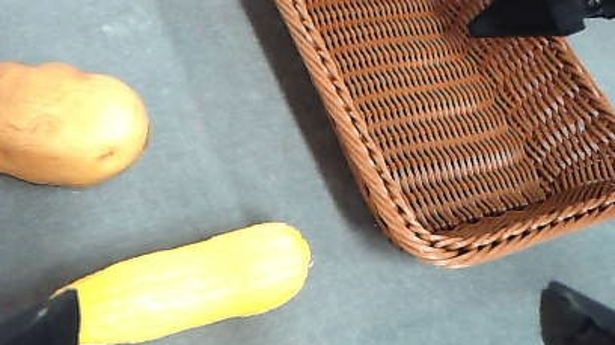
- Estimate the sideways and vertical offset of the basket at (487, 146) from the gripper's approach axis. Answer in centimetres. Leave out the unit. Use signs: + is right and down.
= 12.1, 8.0
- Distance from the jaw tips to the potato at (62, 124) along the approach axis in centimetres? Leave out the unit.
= 20.4
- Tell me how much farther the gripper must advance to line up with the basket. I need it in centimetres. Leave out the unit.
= 33.7
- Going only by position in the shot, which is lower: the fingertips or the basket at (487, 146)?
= the fingertips
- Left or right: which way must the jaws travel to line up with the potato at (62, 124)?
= left
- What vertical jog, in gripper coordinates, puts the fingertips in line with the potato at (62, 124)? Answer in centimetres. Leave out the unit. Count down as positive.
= 2.4
